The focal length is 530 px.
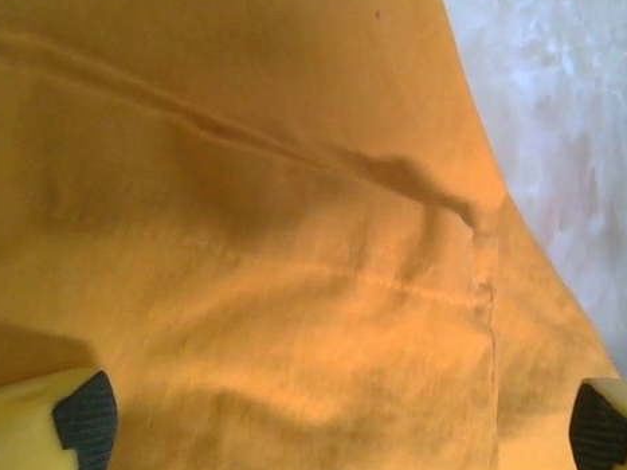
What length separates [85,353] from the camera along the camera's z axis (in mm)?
100

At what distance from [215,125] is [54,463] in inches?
2.72

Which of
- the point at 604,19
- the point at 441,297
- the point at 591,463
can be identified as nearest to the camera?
the point at 591,463

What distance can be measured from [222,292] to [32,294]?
0.035 metres

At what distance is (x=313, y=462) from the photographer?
125 mm

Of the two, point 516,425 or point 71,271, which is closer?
point 71,271

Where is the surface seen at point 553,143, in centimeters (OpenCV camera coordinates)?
(10.0, -3.8, 21.4)

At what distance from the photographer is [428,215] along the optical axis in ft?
0.485

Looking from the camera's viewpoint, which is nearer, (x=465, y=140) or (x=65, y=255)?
(x=65, y=255)

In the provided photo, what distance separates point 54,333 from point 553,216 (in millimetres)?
193

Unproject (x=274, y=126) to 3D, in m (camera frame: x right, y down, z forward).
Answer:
(-0.009, -0.026, 0.124)

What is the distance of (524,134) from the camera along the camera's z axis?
19.9 centimetres

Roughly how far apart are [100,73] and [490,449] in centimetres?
14.7

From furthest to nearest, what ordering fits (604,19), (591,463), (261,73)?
(604,19) → (261,73) → (591,463)

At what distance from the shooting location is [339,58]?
13.3cm

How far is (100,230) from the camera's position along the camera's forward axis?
0.101 metres

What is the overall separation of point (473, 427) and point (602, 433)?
0.247 feet

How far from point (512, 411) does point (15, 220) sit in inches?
6.07

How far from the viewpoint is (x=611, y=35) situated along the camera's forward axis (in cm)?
24.1

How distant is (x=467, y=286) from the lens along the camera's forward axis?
15.5 cm

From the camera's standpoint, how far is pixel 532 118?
7.93 inches

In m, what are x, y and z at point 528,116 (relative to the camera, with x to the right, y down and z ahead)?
(0.084, -0.046, 0.199)

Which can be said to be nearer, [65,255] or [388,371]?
[65,255]
